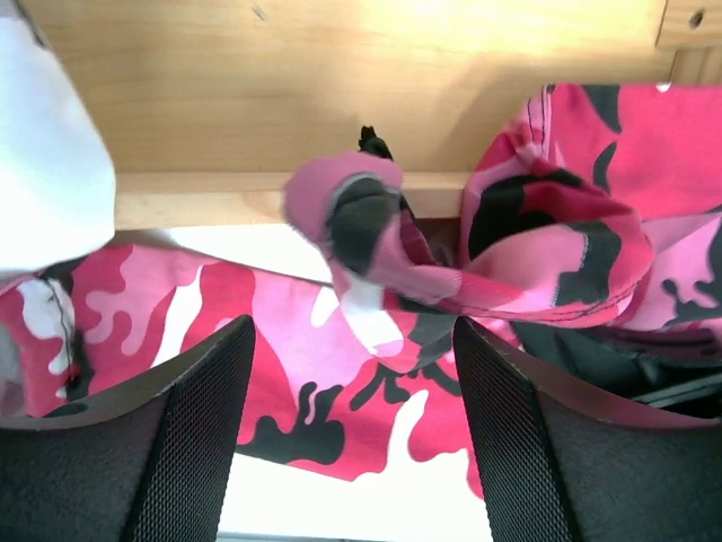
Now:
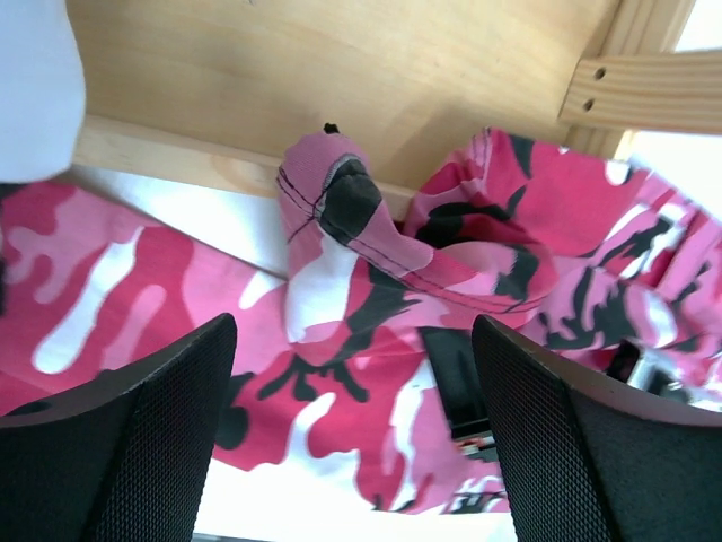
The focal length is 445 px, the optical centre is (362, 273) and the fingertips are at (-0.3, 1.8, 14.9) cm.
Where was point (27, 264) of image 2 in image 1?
[108, 322]
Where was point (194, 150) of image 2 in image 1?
[224, 192]
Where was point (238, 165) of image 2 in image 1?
[272, 196]
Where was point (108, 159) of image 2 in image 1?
[148, 219]
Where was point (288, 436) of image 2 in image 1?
[387, 442]
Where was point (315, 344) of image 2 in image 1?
[391, 358]
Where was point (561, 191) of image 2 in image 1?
[667, 138]
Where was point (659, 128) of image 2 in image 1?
out of view
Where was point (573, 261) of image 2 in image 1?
[698, 218]
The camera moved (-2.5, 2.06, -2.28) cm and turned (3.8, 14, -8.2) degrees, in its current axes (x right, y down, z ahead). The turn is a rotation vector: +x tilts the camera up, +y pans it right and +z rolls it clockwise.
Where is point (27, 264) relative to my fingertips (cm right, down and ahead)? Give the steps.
Match in image 1: (108, 322)
Lens distortion: small
Without the rotation = (108, 322) rotated by (-3.8, -14, 8.2) degrees = (-74, 312)
Disparity in x = -74 - 27 = -101 px
Pixels from centre = -74 - 362 = -436 px
Depth = (focal length * move right - pixels from centre * move ahead) / disparity = (445 * (-2.5) - (-436) * (-2.28)) / (-101) = (-1112.5 - 994.08) / (-101) = -2106.58 / (-101) = 20.9 cm
Right of the camera: about -16.0 cm
Down from the camera: about -0.4 cm
From the fingertips = (right, down, depth) - fingertips = (-16.0, -0.4, 20.9) - (-0.3, 1.8, 14.9) = (-15.7, -2.2, 6.0) cm
Between the fingers? no
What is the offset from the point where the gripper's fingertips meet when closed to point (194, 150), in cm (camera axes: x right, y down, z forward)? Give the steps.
Match in image 1: (224, 192)
Lens distortion: small
Without the rotation = (224, 192) rotated by (-3.8, -14, 8.2) degrees = (108, 186)
Disparity in x = 108 - 194 = -86 px
Pixels from centre = 108 - 362 = -254 px
Depth = (focal length * move right - pixels from centre * move ahead) / disparity = (445 * (-2.5) - (-254) * (-2.28)) / (-86) = (-1112.5 - 579.12) / (-86) = -1691.62 / (-86) = 19.7 cm
Right of the camera = (x - centre x) * depth / focal length = (194 - 362) * 19.7 / 445 = -7.4 cm
Down from the camera = (y - centre y) * depth / focal length = (150 - 273) * 19.7 / 445 = -5.4 cm
From the fingertips = (right, down, depth) - fingertips = (-7.4, -5.4, 19.7) - (-0.3, 1.8, 14.9) = (-7.1, -7.2, 4.8) cm
Between the fingers? no
